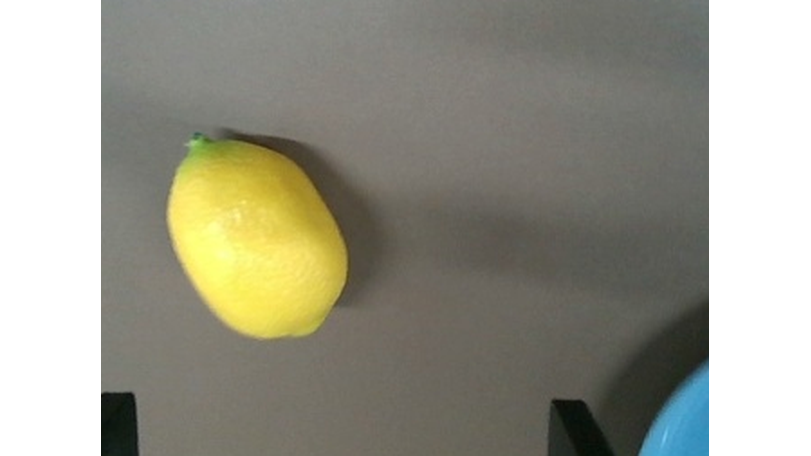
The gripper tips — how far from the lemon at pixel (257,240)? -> 0.113 meters
